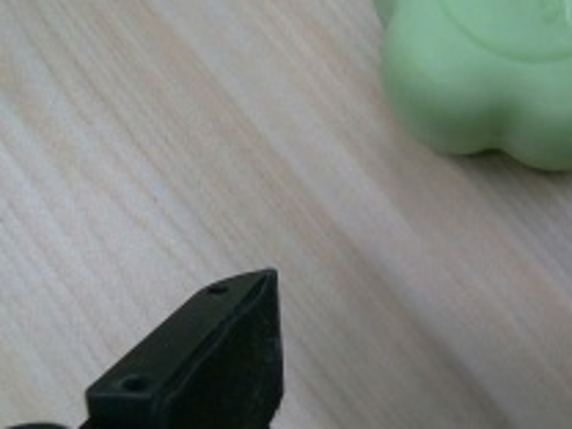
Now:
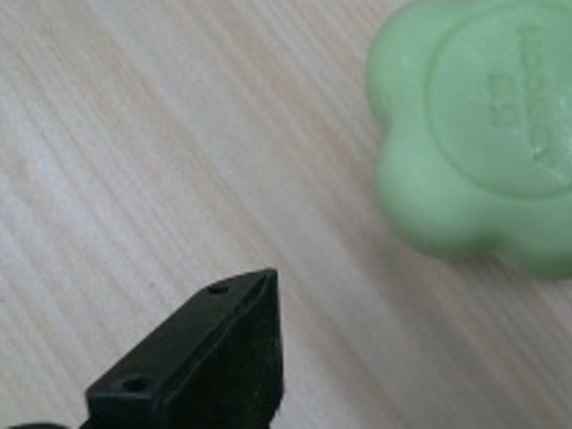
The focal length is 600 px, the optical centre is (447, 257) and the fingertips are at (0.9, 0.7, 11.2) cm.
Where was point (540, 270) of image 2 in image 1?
[555, 145]
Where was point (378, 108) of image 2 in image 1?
out of view
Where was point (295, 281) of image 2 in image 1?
[304, 193]
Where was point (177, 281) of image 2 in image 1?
[193, 210]
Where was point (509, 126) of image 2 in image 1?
out of view
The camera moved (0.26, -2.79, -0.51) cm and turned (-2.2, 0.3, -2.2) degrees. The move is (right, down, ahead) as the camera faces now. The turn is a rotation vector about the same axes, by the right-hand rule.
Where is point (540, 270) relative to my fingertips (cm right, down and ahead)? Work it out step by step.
Match in image 1: (555, 145)
Lens distortion: small
With the camera's turn undone = (555, 145) rotated by (2.2, -0.3, 2.2) degrees = (557, 125)
Shift in y = 125 − 270 = -145 px
Pixels from centre = 125 − 257 = -132 px
Depth = (focal length × move down − pixels from centre × move ahead) / shift = (600 × (-2.79) − (-132) × (-0.51)) / (-145) = (-1674 − 67.32) / (-145) = -1741.32 / (-145) = 12.0 cm
Right of the camera = (x − centre x) × depth / focal length = (540 − 447) × 12.0 / 600 = 1.9 cm
Down from the camera = (y − centre y) × depth / focal length = (270 − 257) × 12.0 / 600 = 0.3 cm
From the fingertips = (right, down, depth) − fingertips = (1.9, 0.3, 12.0) − (0.9, 0.7, 11.2) = (1.0, -0.4, 0.8) cm
Would closing now pinch that exact spot? maybe
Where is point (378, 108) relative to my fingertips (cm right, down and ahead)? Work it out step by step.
Match in image 1: out of view, so can't triangulate
Depth by eye ≈ 12.0 cm
Right of the camera = (x − centre x) × depth / focal length = (378 − 447) × 12.0 / 600 = -1.4 cm
Down from the camera = (y − centre y) × depth / focal length = (108 − 257) × 12.0 / 600 = -3.0 cm
From the fingertips = (right, down, depth) − fingertips = (-1.4, -3.0, 12.0) − (0.9, 0.7, 11.2) = (-2.3, -3.7, 0.8) cm
Would closing now pinch that exact spot? no
